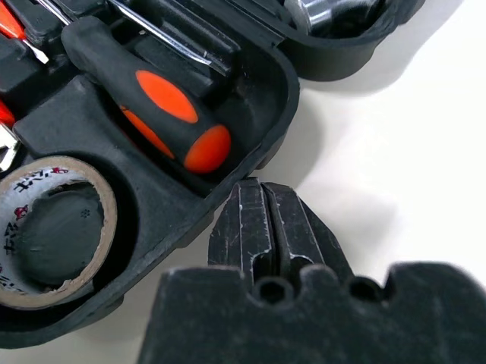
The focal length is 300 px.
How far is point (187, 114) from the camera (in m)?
0.12
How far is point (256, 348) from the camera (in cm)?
4.9
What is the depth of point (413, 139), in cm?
15.0
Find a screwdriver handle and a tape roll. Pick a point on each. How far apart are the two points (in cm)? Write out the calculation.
Screwdriver handle: pixel (175, 120), depth ≈ 12.0 cm
Tape roll: pixel (27, 183), depth ≈ 12.8 cm
Difference across the image ≈ 7.0 cm
Depth difference = 12.8 - 12.0 = 0.8 cm
Total distance = sqrt(difference across the image^2 + depth difference^2) = sqrt(7.0^2 + 0.8^2) = 7.0 cm
